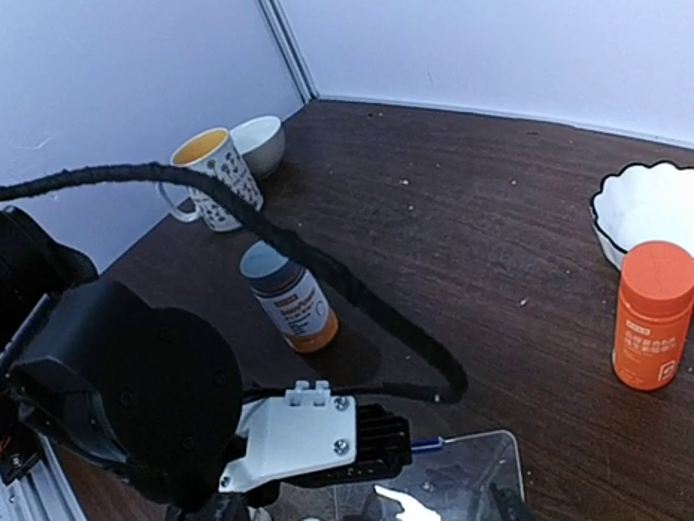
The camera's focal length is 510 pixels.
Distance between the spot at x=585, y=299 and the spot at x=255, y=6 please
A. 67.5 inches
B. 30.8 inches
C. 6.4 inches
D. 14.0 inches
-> B
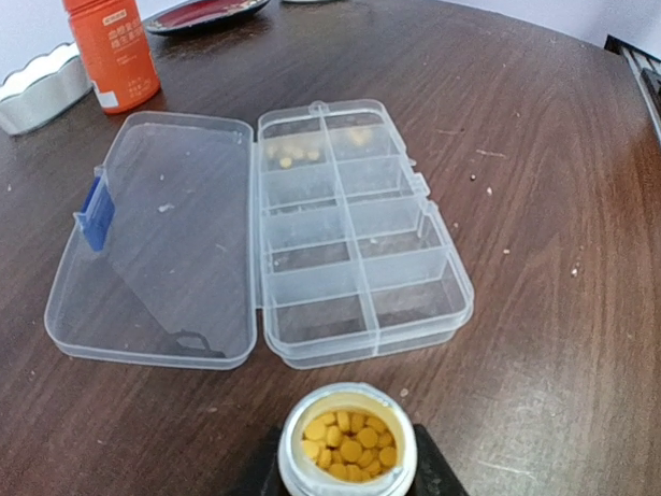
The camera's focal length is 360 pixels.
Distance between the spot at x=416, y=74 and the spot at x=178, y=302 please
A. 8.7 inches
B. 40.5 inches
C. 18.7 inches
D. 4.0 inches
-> A
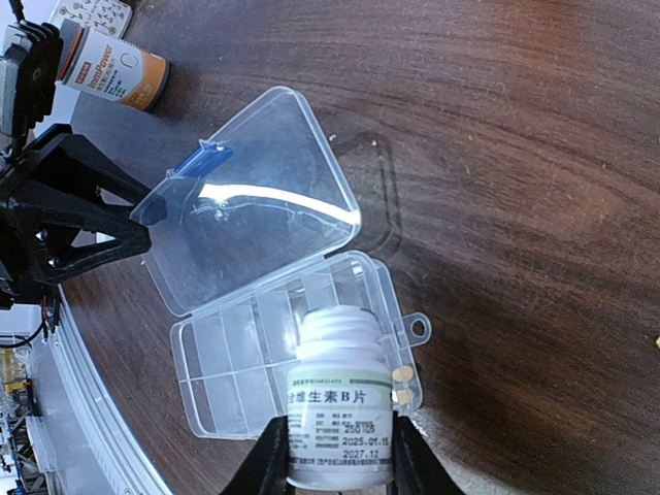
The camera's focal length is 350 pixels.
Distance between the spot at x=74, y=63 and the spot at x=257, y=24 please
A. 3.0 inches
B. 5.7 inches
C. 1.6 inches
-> B
